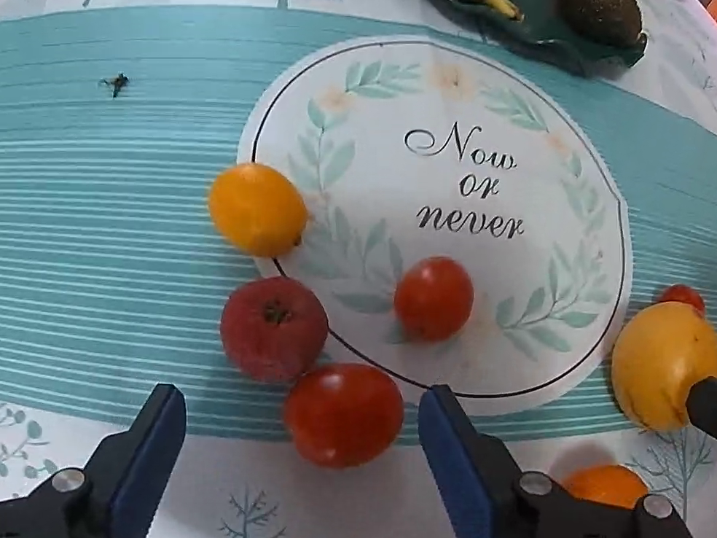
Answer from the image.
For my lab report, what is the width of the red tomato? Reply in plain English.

The width across the red tomato works out to 3.5 centimeters.

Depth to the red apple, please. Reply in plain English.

The depth of the red apple is 13.0 centimeters.

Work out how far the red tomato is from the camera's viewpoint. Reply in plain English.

The camera sees the red tomato at a depth of 12.3 centimeters.

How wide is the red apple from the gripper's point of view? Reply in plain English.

Measured across, the red apple comes to 3.2 centimeters.

